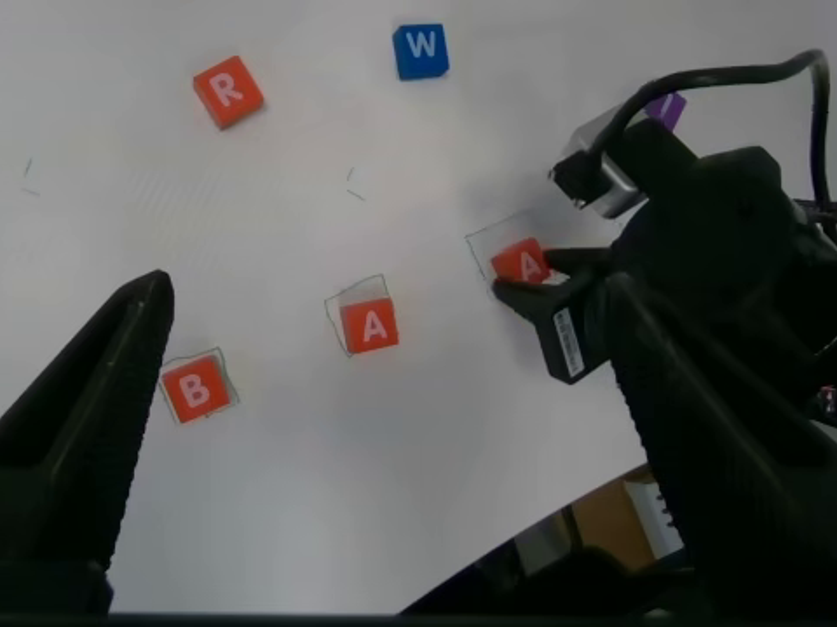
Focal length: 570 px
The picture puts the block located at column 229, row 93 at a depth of 32.0 cm.
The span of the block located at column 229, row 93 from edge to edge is 3.2 cm.
